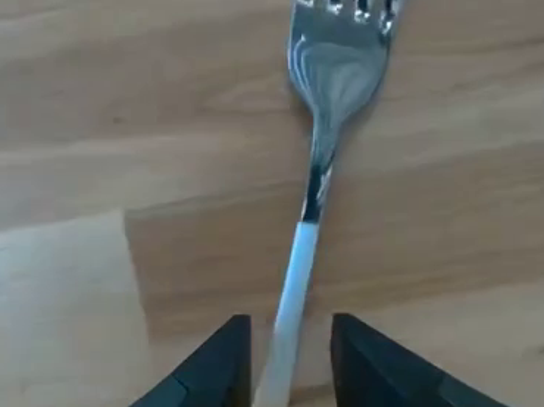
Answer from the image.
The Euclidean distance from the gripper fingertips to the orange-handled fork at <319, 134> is 46 mm.
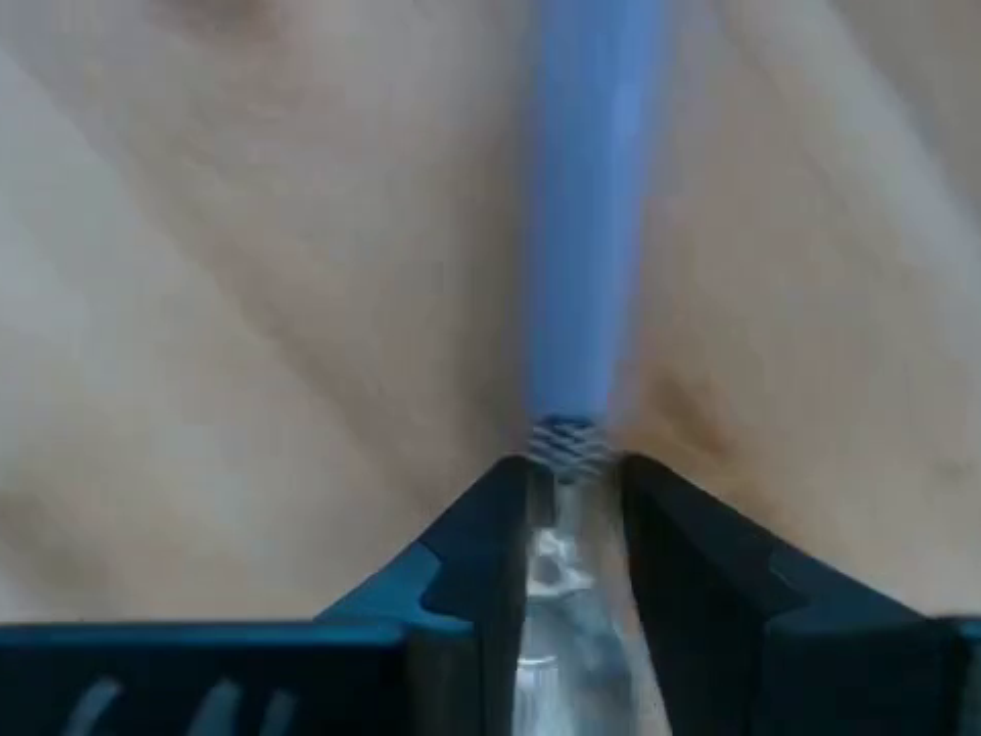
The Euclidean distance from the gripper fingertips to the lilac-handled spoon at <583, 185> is 48 mm.
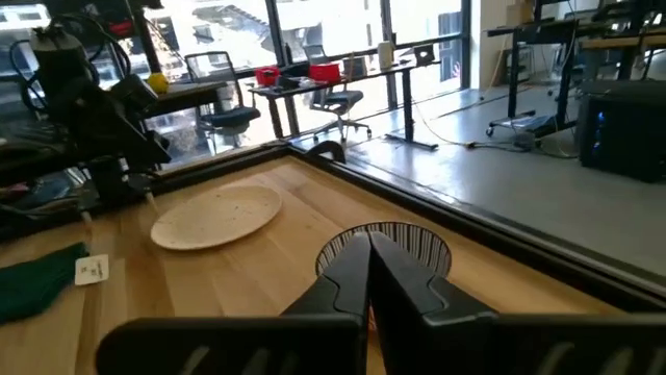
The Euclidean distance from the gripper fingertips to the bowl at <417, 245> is 252 mm.
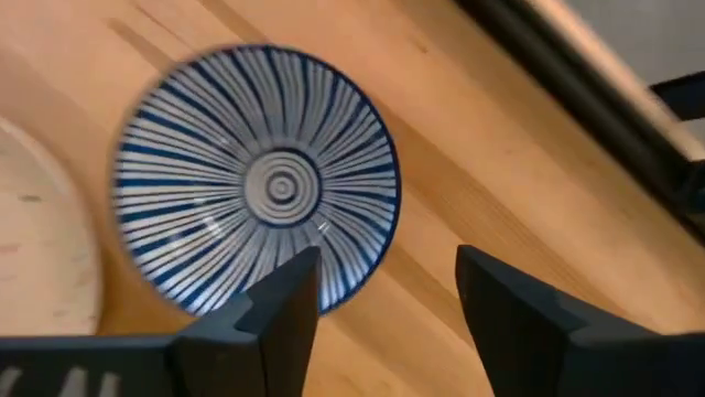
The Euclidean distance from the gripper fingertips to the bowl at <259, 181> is 108 mm.
